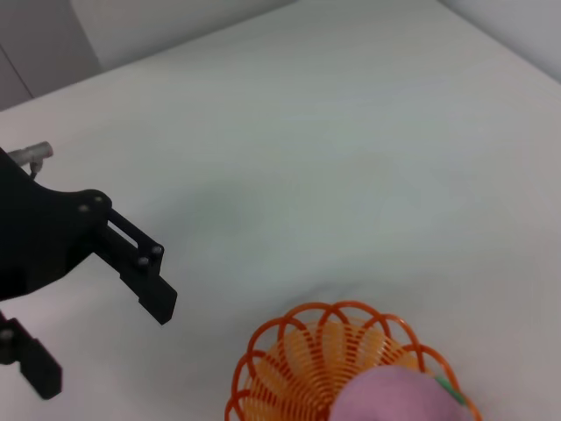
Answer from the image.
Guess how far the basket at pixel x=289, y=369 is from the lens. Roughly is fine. The z-distance from the camera to the basket at pixel x=289, y=369 is 13 inches.
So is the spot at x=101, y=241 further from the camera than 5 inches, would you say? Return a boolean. True
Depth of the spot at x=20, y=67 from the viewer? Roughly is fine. The distance between the lens and the spot at x=20, y=67 is 39 inches.
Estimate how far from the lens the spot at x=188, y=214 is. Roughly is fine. The spot at x=188, y=214 appears at a camera distance of 18 inches.
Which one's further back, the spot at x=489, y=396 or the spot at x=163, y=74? Out of the spot at x=489, y=396 and the spot at x=163, y=74, the one further from the camera is the spot at x=163, y=74.
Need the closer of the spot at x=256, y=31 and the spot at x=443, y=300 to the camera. Comparing the spot at x=256, y=31 with the spot at x=443, y=300, the nearer to the camera is the spot at x=443, y=300.
